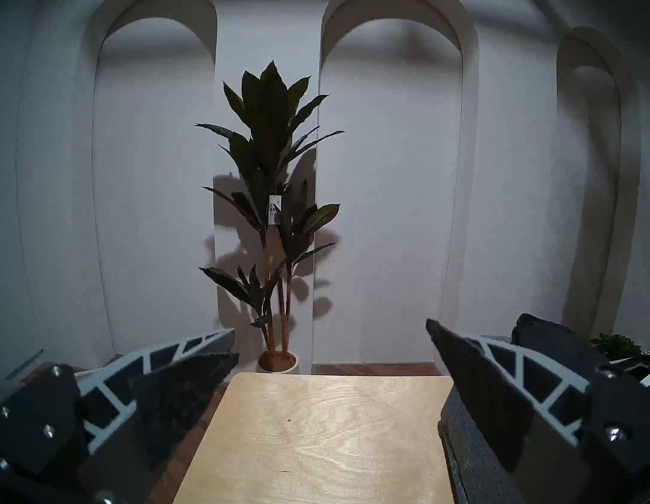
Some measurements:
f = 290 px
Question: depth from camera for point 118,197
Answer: 156.5 cm.

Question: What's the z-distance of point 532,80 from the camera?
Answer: 130.5 cm.

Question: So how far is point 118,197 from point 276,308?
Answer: 110.3 cm.

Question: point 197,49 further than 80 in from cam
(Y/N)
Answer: N.

